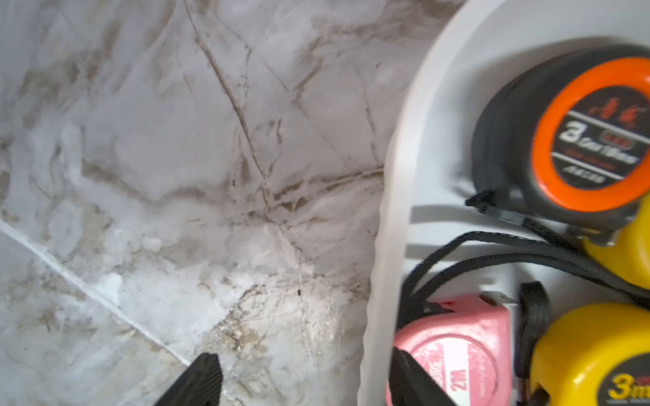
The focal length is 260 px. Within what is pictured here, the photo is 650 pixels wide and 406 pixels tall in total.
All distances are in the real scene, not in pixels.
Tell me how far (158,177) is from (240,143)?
0.157ft

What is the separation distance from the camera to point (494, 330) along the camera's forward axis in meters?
0.120

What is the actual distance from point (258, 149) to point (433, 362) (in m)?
0.124

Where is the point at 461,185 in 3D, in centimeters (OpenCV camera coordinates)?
(6.5, -0.7, 13.2)

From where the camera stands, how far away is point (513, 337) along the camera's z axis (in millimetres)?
139

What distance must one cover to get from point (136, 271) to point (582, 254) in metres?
0.226

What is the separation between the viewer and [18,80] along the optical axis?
0.129 metres

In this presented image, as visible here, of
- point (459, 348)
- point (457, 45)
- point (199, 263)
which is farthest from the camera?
point (199, 263)

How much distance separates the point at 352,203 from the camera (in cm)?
13.5

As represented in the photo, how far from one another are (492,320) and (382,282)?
8.1 cm

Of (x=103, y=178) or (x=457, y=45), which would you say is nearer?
(x=457, y=45)

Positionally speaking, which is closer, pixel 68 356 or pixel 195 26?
pixel 195 26

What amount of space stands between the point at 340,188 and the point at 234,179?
0.055m

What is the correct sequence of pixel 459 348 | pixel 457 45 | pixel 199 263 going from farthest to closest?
pixel 199 263 > pixel 459 348 > pixel 457 45

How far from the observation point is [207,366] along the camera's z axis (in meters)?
0.079

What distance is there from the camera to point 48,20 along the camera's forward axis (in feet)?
0.412

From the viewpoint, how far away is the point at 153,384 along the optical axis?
0.484 ft

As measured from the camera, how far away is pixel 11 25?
0.412 ft

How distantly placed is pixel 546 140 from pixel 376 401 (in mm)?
96

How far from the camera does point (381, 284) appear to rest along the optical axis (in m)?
0.072

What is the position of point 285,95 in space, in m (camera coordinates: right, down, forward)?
(-0.020, -0.049, 0.129)

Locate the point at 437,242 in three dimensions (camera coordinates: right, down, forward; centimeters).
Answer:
(5.5, 1.9, 13.5)
